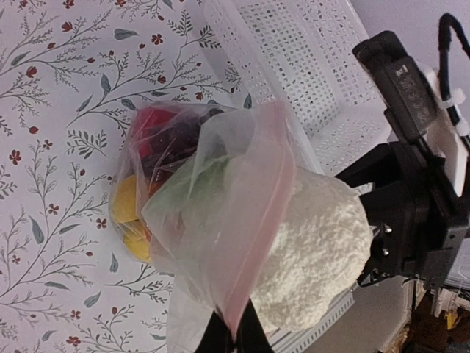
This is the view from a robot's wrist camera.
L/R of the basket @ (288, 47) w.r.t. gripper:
right
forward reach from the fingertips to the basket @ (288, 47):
40 cm
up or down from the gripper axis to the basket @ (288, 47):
up
